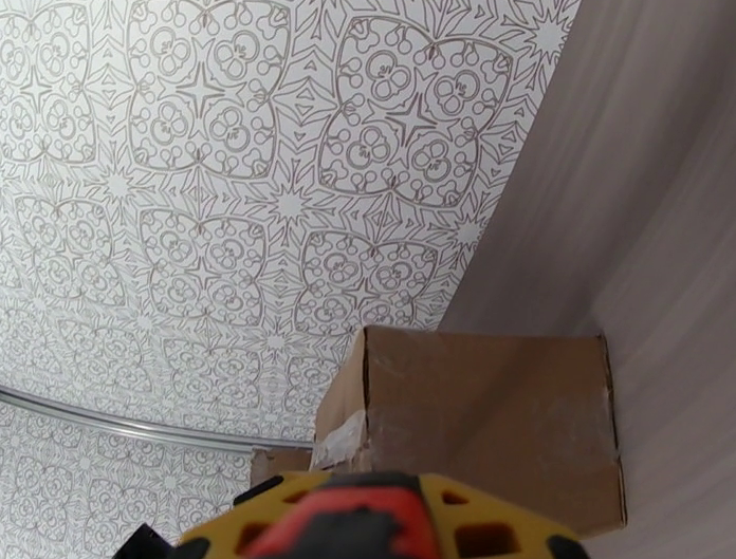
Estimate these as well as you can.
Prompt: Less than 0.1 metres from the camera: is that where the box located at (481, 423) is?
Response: No

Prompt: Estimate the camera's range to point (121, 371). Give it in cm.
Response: 70.0 centimetres

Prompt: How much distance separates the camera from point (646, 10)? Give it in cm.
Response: 21.0 centimetres

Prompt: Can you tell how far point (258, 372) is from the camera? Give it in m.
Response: 0.695 metres

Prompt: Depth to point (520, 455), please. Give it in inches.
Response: 8.4 inches

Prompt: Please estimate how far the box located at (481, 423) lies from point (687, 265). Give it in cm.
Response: 14.4 centimetres

